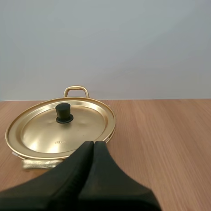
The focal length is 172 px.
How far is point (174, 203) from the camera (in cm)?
23.3
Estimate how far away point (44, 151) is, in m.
0.22
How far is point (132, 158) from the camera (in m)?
0.31
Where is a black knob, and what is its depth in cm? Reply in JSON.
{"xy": [63, 113], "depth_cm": 25.6}
